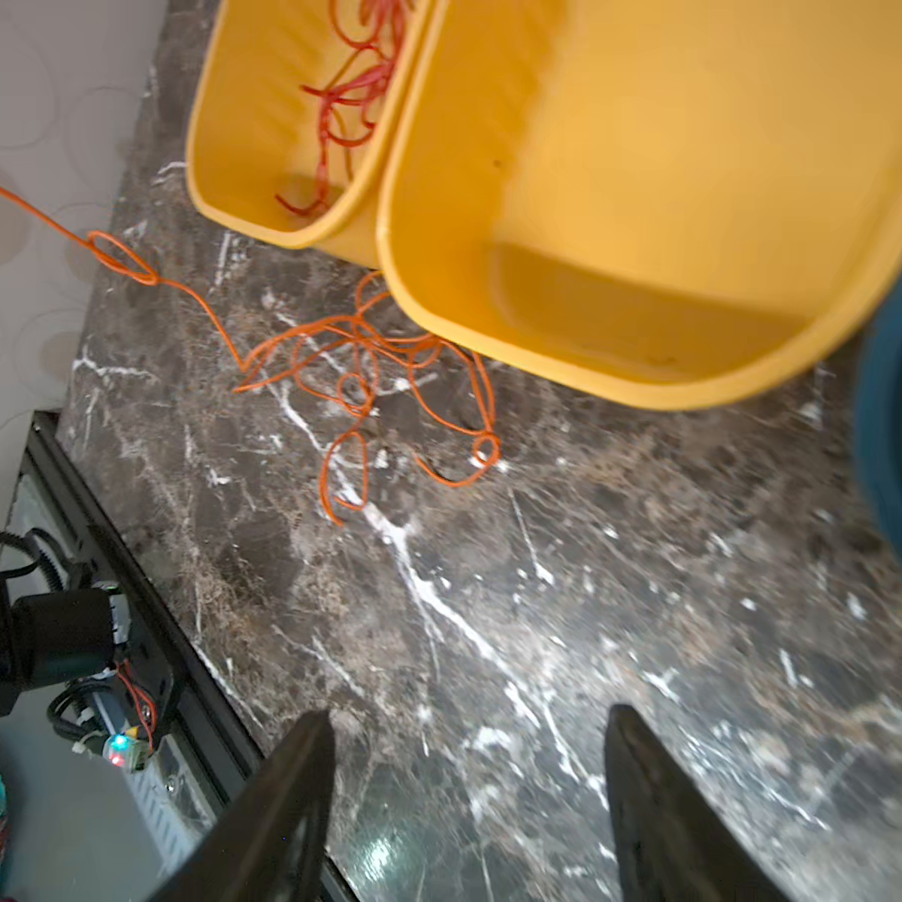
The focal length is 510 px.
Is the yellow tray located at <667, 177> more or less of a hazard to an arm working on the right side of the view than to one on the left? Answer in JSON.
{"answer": "more"}

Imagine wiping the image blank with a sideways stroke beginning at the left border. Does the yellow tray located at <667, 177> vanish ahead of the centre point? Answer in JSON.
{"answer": "no"}

